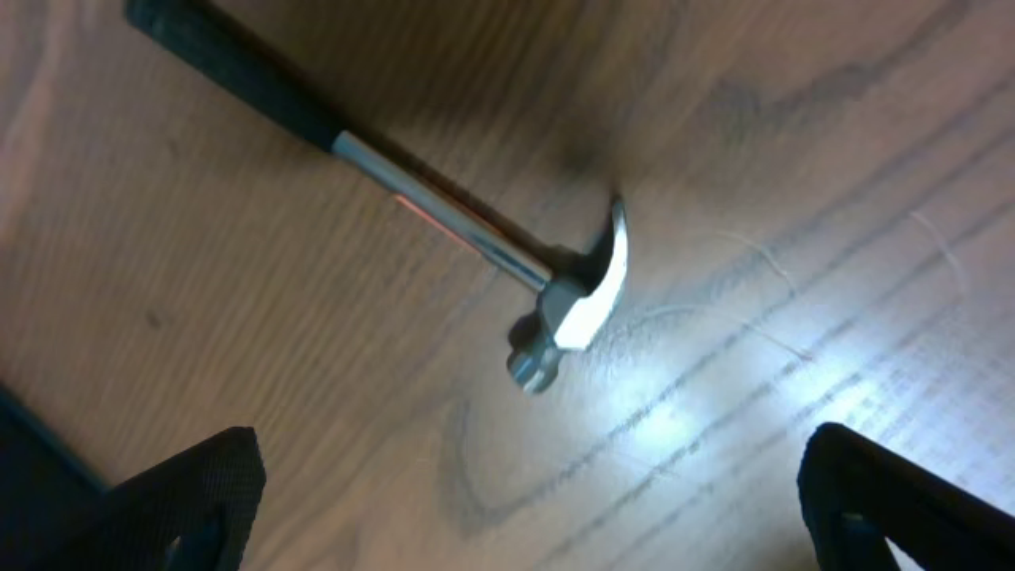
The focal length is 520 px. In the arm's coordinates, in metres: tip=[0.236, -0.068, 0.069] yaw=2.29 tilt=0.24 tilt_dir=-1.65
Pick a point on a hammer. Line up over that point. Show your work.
Hammer: at (184, 24)
Spot straight below the gripper: (541, 339)
Error right in the image ≈ -0.115 m
Error up in the image ≈ 0.095 m
Image right, in the arm's axes = (cos(yaw), sin(yaw)) = (cos(2.29), sin(2.29)) = (-0.659, 0.752)
Image up, in the arm's axes = (-sin(yaw), cos(yaw)) = (-0.752, -0.659)
Move = error right * image right + error up * image up = -0.115 * (-0.659, 0.752) + 0.095 * (-0.752, -0.659) = (0.004, -0.149) m
New position = tip + move = (0.236, -0.068) + (0.004, -0.149) = (0.240, -0.217) m
Length of the move = sqrt(0.004^2 + (-0.149)^2) = 0.149 m
Already lined up (within 0.02 m)? 0.149 >= 0.02, so no
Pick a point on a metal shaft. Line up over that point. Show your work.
Metal shaft: at (421, 195)
Spot straight below the gripper: (541, 339)
Error right in the image ≈ -0.041 m
Error up in the image ≈ 0.043 m
Image right, in the arm's axes = (cos(yaw), sin(yaw)) = (cos(2.29), sin(2.29)) = (-0.659, 0.752)
Image up, in the arm's axes = (-sin(yaw), cos(yaw)) = (-0.752, -0.659)
Move = error right * image right + error up * image up = -0.041 * (-0.659, 0.752) + 0.043 * (-0.752, -0.659) = (-0.005, -0.059) m
New position = tip + move = (0.236, -0.068) + (-0.005, -0.059) = (0.231, -0.127) m
Length of the move = sqrt((-0.005)^2 + (-0.059)^2) = 0.059 m
Already lined up (within 0.02 m)? 0.059 >= 0.02, so no
